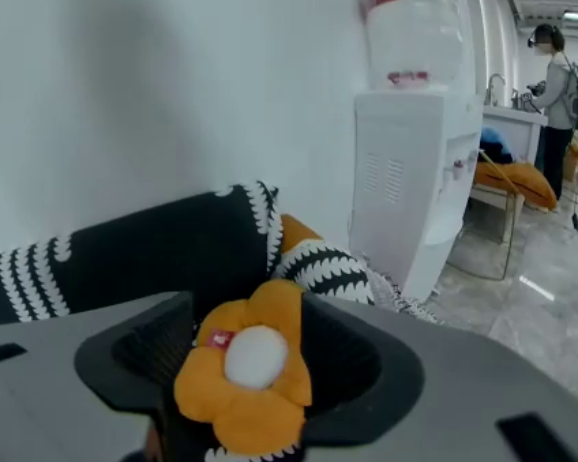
Give the pixel coordinates of a pillow. (Use None if it's out of view.) (248, 365)
What's farther from the viewpoint: the surface at (194, 19) or the surface at (87, 280)? surface at (87, 280)
does the surface at (334, 154) sit closer to the lens than the surface at (222, 150) does
Write 1 for yes and 0 for no. 0
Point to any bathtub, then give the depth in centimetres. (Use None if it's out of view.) None
